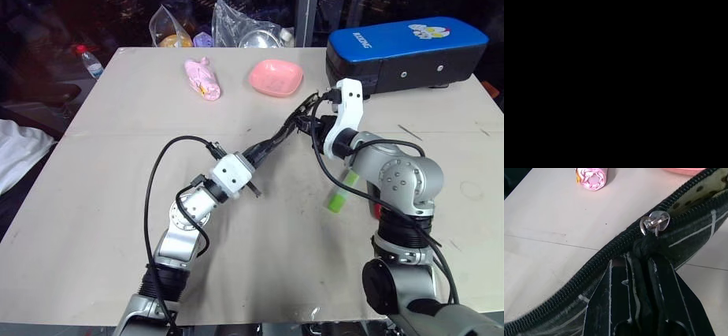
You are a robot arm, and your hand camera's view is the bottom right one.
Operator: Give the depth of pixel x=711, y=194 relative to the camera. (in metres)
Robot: 0.089 m.
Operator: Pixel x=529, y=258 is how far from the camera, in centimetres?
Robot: 35.9 cm.
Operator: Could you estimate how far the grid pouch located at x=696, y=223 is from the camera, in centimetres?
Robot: 8.8 cm.
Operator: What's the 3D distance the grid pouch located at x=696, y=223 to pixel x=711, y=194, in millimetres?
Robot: 16 mm.
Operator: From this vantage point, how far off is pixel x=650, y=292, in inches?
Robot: 2.7 in.
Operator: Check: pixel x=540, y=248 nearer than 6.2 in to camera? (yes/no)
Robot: No.
